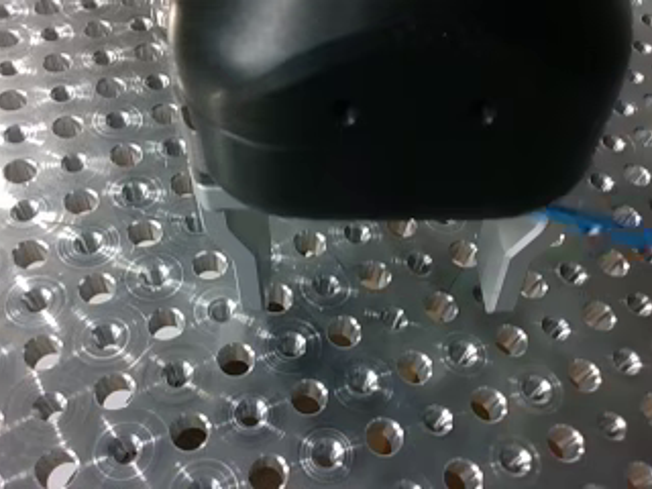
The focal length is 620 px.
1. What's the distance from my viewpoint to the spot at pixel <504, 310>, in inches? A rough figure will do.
7
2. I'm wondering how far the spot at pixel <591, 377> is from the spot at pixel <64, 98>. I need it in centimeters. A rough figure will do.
17
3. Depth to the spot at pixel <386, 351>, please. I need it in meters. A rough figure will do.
0.16
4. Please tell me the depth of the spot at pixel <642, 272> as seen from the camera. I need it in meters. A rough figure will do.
0.18
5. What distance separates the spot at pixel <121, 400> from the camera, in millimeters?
144
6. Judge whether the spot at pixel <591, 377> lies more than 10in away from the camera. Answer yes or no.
No.
